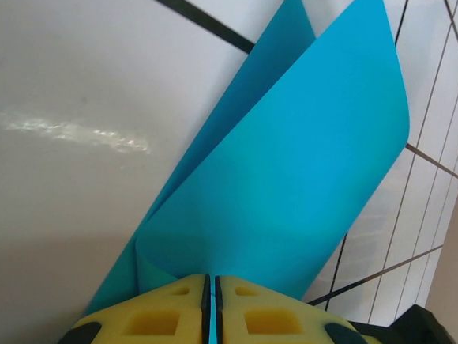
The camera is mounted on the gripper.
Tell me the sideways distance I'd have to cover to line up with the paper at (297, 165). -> Right: 33 mm
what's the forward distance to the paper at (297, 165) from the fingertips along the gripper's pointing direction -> 42 mm
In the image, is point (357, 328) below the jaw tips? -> Yes
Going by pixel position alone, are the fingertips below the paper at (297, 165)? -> Yes
